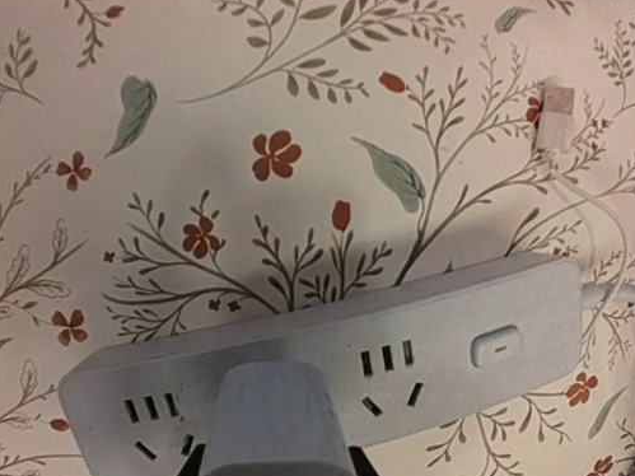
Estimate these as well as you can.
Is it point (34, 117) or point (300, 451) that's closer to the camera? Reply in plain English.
When point (34, 117) and point (300, 451) are compared by distance to the camera, the closer is point (300, 451).

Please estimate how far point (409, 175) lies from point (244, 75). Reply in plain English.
The real-world distance between point (409, 175) and point (244, 75) is approximately 64 millimetres.

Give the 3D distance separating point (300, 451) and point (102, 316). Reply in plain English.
Straight-line distance, point (300, 451) to point (102, 316): 100 millimetres.

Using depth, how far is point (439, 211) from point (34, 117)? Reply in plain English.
Point (439, 211) and point (34, 117) are 146 millimetres apart.

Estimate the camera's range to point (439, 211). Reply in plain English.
Point (439, 211) has a depth from the camera of 148 millimetres.

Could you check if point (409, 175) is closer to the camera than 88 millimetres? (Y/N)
N

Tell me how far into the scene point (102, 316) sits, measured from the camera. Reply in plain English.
From the lens, point (102, 316) is about 134 millimetres away.

